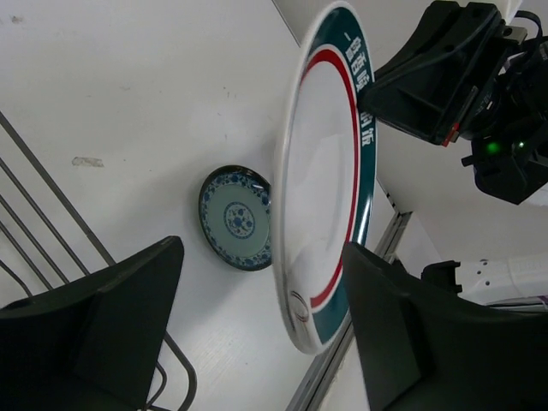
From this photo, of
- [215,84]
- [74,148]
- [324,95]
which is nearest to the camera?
[324,95]

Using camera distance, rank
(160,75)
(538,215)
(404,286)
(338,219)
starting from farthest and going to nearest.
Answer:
(538,215)
(160,75)
(338,219)
(404,286)

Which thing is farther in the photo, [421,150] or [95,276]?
[421,150]

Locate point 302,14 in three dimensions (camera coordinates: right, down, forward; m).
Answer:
(0.067, -0.450, 0.776)

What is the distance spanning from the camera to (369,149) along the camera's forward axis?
25.0 cm

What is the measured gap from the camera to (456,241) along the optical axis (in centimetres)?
84.1

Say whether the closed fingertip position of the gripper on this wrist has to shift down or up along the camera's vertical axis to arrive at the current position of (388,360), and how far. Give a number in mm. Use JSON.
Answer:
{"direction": "down", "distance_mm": 24}

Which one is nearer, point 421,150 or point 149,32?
point 149,32

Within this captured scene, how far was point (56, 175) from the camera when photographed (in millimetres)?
336

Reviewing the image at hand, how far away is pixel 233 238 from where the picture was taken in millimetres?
455

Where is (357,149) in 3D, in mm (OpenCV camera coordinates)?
(60, -42, 239)

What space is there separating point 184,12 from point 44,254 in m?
0.42

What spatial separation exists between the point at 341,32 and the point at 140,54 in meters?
0.37

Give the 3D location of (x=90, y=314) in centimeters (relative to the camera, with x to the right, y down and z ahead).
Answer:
(-4.3, 2.5, 7.7)

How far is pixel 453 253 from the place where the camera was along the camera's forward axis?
2.828 ft

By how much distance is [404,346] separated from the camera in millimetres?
77

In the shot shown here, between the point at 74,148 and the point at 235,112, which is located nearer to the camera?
the point at 74,148

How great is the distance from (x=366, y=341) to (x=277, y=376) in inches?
14.83

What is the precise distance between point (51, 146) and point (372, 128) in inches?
12.36

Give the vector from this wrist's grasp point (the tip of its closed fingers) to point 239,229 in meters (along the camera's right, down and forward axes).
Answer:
(-0.042, 0.013, 0.318)

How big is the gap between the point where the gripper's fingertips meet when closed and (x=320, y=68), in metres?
0.10

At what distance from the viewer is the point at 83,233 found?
336 mm

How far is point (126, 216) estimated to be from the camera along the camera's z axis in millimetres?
371

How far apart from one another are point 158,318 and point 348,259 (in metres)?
0.08

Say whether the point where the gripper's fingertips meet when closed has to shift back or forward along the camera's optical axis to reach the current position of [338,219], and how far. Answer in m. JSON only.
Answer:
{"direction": "forward", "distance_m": 0.078}

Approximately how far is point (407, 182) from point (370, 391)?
80.0 centimetres

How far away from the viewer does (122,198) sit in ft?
1.23
